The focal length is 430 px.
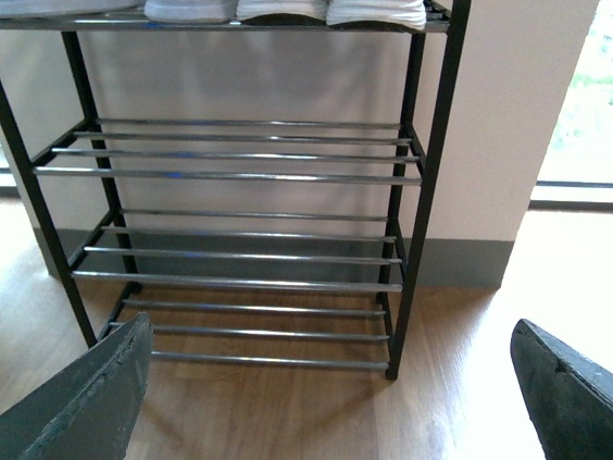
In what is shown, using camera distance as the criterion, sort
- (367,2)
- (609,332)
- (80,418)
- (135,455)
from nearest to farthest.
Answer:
(80,418), (367,2), (135,455), (609,332)

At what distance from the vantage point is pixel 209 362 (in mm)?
751

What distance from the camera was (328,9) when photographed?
16.72 inches

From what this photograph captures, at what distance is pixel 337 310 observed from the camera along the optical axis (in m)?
0.82

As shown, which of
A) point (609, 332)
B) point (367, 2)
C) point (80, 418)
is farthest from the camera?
point (609, 332)

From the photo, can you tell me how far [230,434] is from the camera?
2.096ft

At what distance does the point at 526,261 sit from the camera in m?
0.99

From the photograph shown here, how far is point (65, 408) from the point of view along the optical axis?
67 millimetres

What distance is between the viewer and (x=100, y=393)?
75mm

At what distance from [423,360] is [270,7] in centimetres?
60.7

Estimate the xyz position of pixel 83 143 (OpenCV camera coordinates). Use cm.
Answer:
(-36.5, -14.2, 69.7)

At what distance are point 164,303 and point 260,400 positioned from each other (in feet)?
0.95

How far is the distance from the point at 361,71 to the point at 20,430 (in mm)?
682

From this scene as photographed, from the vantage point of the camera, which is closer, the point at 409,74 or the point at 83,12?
the point at 83,12

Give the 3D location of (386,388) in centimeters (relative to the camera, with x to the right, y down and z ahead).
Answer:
(13.0, 25.9, 70.7)

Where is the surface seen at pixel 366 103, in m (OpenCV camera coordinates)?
(0.097, -0.203, 0.698)

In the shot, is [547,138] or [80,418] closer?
[80,418]

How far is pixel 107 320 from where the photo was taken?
805 mm

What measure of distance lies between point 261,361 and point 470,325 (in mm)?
401

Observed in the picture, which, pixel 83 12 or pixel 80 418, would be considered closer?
pixel 80 418

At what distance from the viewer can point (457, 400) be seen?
686 millimetres

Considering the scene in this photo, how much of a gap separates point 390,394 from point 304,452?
17.0 centimetres

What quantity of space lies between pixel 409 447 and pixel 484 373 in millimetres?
200
